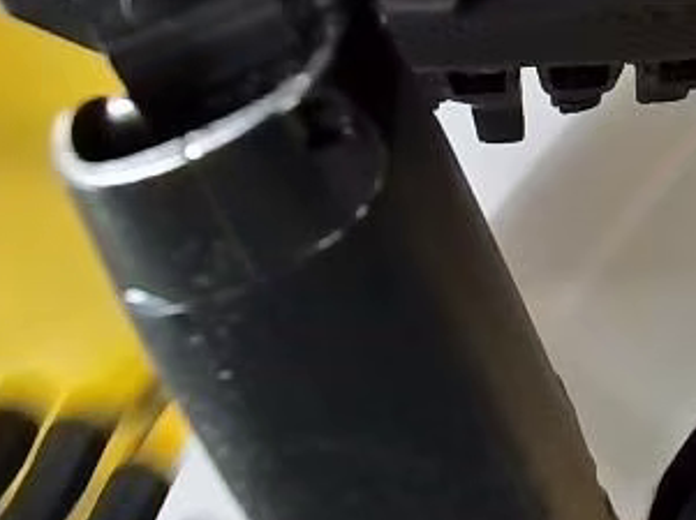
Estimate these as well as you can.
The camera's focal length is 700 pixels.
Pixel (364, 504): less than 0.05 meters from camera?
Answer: No
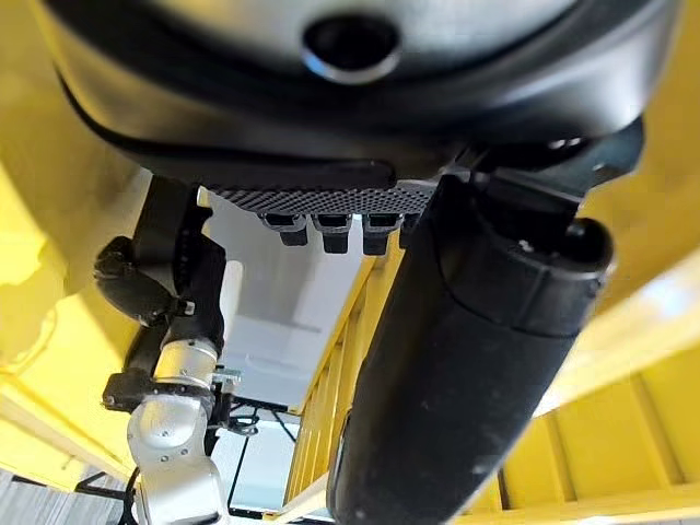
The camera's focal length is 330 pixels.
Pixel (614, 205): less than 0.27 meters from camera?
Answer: Yes
